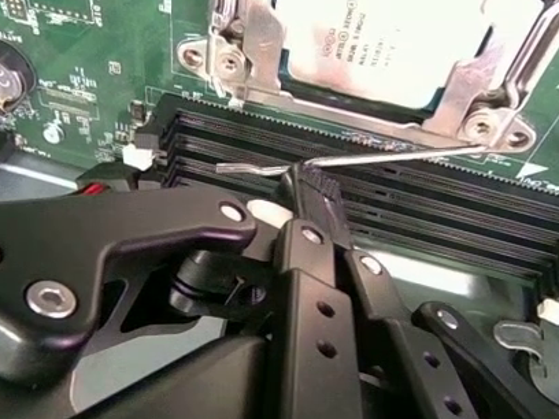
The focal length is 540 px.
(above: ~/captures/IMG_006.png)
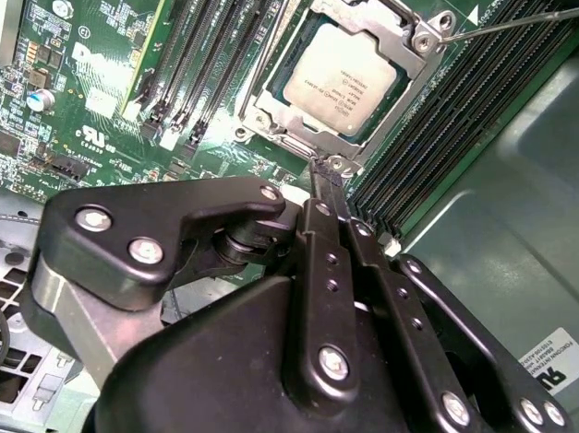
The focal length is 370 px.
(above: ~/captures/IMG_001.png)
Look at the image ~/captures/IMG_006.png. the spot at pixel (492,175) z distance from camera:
16.7cm
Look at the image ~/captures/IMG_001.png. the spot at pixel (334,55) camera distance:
16.3cm
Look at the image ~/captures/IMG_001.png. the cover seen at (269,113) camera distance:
17.8cm
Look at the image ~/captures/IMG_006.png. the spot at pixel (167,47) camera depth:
15.7cm
